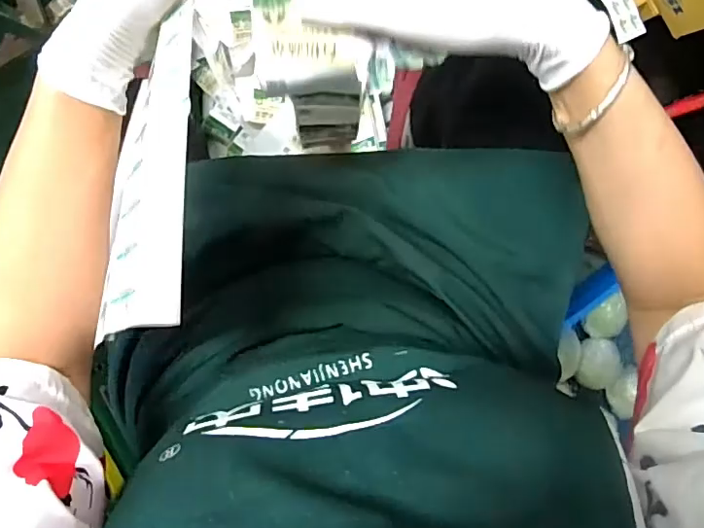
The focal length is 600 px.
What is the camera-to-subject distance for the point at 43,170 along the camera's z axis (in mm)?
289

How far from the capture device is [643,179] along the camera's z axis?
0.999 ft

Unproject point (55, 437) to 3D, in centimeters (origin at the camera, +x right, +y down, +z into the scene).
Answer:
(-14.3, 9.0, 26.2)

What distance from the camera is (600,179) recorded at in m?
0.324

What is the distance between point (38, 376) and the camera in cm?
30.4

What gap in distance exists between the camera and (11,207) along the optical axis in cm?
29.3

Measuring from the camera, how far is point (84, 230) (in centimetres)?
31.3

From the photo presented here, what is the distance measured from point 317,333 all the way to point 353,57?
7.77 inches

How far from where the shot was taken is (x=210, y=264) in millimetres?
501

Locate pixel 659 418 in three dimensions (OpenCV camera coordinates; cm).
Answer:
(16.9, 8.5, 28.7)

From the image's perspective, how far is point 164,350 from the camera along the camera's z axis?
0.508 metres

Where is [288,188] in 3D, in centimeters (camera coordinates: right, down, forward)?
(-5.4, -6.4, 50.6)

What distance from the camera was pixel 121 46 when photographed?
282 millimetres
